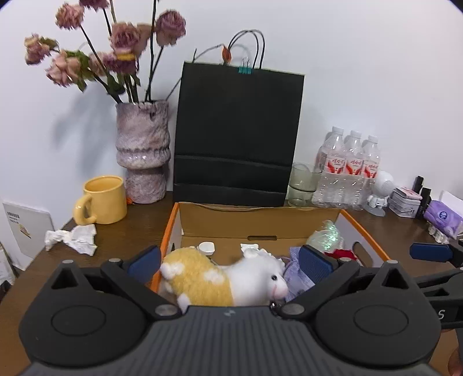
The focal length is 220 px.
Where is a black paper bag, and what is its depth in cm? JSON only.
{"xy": [237, 132], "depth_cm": 43.0}
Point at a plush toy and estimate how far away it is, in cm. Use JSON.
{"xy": [254, 281], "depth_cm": 20.2}
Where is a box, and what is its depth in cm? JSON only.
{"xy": [277, 229], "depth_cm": 40.8}
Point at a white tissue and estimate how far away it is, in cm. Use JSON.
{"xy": [79, 239], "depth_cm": 31.8}
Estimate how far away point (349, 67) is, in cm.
45.1
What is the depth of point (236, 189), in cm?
47.5
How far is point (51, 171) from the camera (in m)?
0.569
